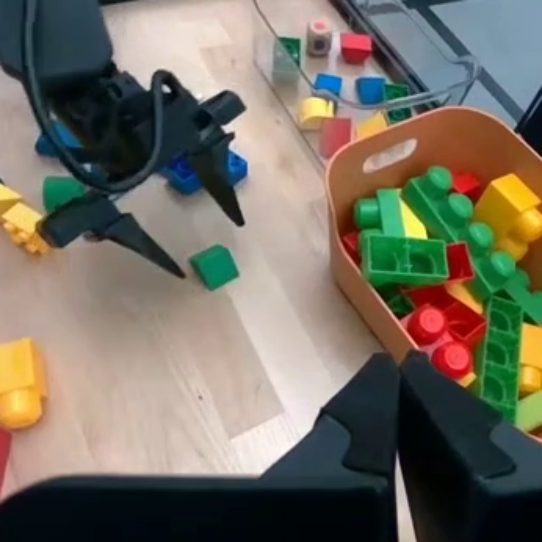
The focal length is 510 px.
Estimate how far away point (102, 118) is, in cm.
34.3
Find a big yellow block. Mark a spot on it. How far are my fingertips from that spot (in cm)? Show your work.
Where the fingertips would meet: pixel (397, 367), depth ≈ 10.9 cm
Big yellow block: pixel (14, 386), depth ≈ 35.5 cm
Ahead = object depth − fingertip depth = 35.5 − 10.9 = 24.6 cm
Right of the fingertips ≈ -24.7 cm
Down from the fingertips ≈ 5.6 cm
Straight-line distance = √(ahead² + right² + down²) = √(24.6² + (-24.7)² + 5.6²) = 35.3 cm
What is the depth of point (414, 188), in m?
0.457
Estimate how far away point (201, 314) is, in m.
0.438
